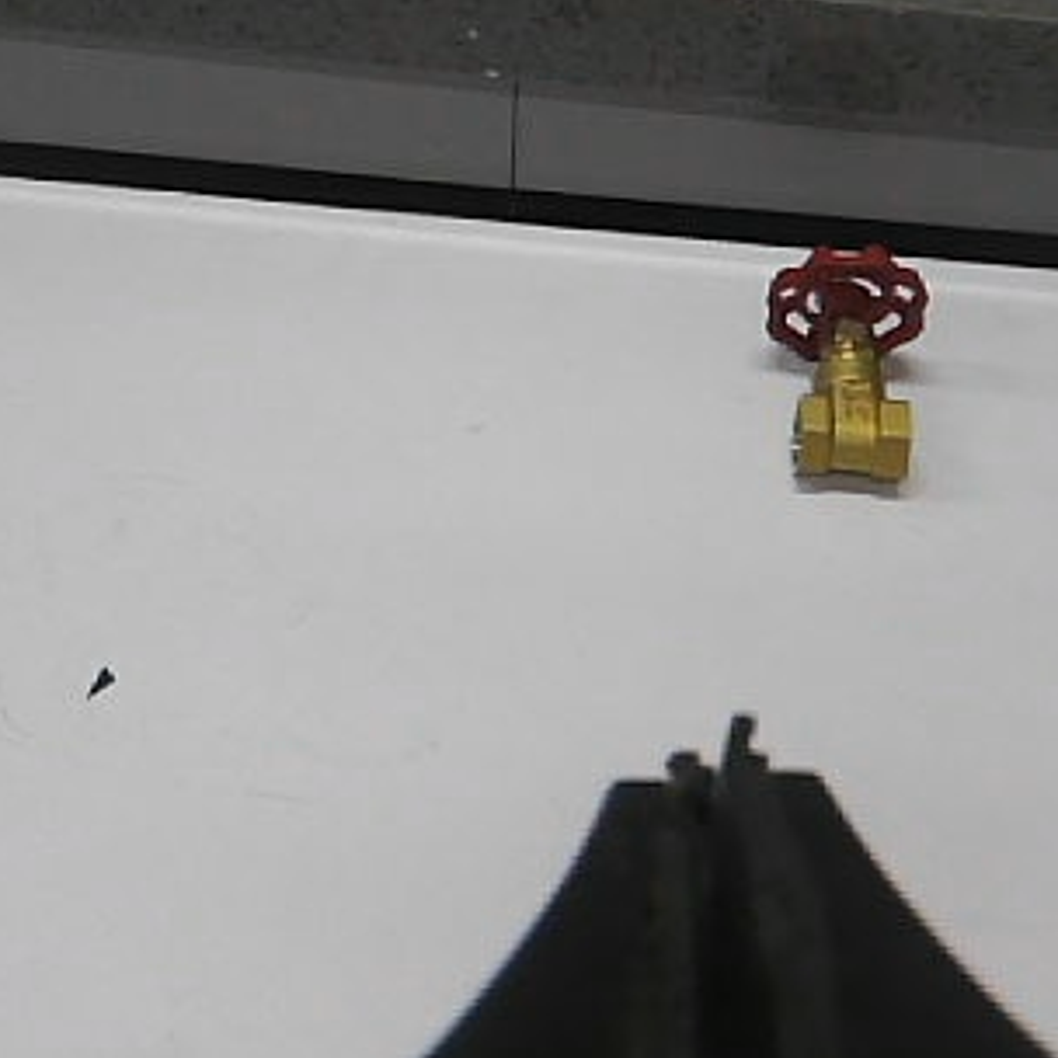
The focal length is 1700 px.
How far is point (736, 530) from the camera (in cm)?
50.3
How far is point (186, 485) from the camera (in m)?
0.493
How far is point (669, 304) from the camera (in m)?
0.584
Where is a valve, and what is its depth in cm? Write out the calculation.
Location: (847, 311)
Edges: (839, 469), (849, 250)
Size in the image = sqrt((849 - 839)^2 + (469 - 250)^2) = 219 px
True size ≈ 7.1 cm
Distance = focal length * true size / size in the image = 1700 * 7.1 / 219 = 55.1 cm
